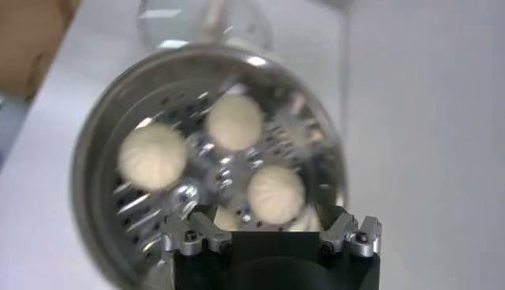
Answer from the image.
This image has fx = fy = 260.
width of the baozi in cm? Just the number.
7.4
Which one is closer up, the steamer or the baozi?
steamer
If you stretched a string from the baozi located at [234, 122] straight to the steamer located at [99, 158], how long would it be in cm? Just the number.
15.6
